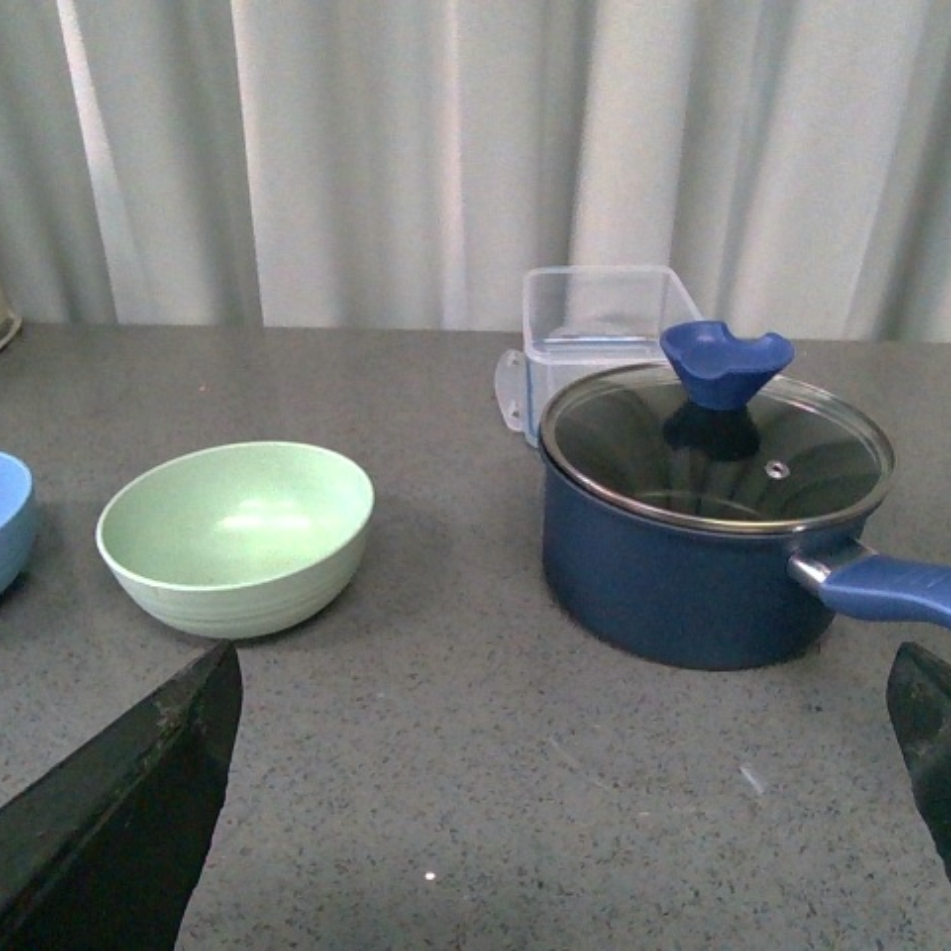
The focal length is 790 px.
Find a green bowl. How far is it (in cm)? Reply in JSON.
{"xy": [234, 539], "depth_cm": 45.0}
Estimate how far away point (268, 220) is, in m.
0.734
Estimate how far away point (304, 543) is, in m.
0.451
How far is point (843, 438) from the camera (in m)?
0.380
